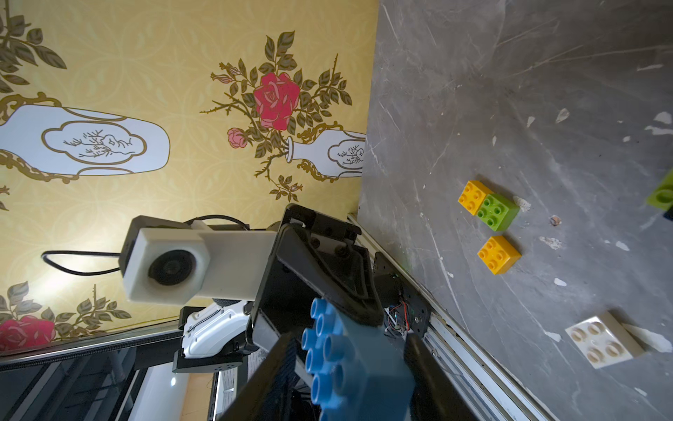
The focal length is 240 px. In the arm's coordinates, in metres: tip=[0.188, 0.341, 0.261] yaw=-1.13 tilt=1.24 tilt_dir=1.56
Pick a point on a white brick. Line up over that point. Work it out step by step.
White brick: at (603, 339)
Where the gripper would land: (345, 346)
Offset right in the picture ≈ -0.019 m (measured parallel to the ground, though from here the point appears right of the landing spot)
Offset up in the picture ≈ -0.053 m (measured parallel to the ground, though from here the point appears above the landing spot)
Picture right, in the arm's axes = (cos(yaw), sin(yaw)) = (cos(-1.13), sin(-1.13)) = (0.427, -0.904)
Picture up, in the arm's axes = (-sin(yaw), cos(yaw)) = (0.904, 0.427)
Move = offset right * picture right + offset up * picture up = -0.019 * (0.427, -0.904) + (-0.053) * (0.904, 0.427) = (-0.056, -0.005) m
Goal = tip + move = (0.188, 0.341) + (-0.056, -0.005) = (0.132, 0.336) m
Distance to move = sqrt((-0.056)^2 + (-0.005)^2) = 0.056 m
Already lined up (within 0.02 m)? 0.056 >= 0.02, so no
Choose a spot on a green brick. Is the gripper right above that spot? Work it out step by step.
Green brick: at (497, 212)
Where the gripper would land: (345, 346)
Offset right in the picture ≈ -0.110 m (measured parallel to the ground, though from here the point appears right of the landing spot)
Offset up in the picture ≈ 0.044 m
Picture right, in the arm's axes = (cos(yaw), sin(yaw)) = (cos(-1.13), sin(-1.13)) = (0.427, -0.904)
Picture up, in the arm's axes = (-sin(yaw), cos(yaw)) = (0.904, 0.427)
Move = offset right * picture right + offset up * picture up = -0.110 * (0.427, -0.904) + 0.044 * (0.904, 0.427) = (-0.007, 0.118) m
Goal = tip + move = (0.188, 0.341) + (-0.007, 0.118) = (0.181, 0.459) m
Distance to move = sqrt((-0.007)^2 + 0.118^2) = 0.118 m
Lined up (within 0.02 m)? 0.118 >= 0.02, so no
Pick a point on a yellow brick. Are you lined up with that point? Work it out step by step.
Yellow brick: at (473, 197)
Where the gripper would land: (345, 346)
Offset right in the picture ≈ -0.145 m (measured parallel to the ground, though from here the point appears right of the landing spot)
Offset up in the picture ≈ 0.061 m
Picture right, in the arm's axes = (cos(yaw), sin(yaw)) = (cos(-1.13), sin(-1.13)) = (0.427, -0.904)
Picture up, in the arm's axes = (-sin(yaw), cos(yaw)) = (0.904, 0.427)
Move = offset right * picture right + offset up * picture up = -0.145 * (0.427, -0.904) + 0.061 * (0.904, 0.427) = (-0.007, 0.157) m
Goal = tip + move = (0.188, 0.341) + (-0.007, 0.157) = (0.181, 0.498) m
Distance to move = sqrt((-0.007)^2 + 0.157^2) = 0.157 m
Lined up (within 0.02 m)? 0.157 >= 0.02, so no
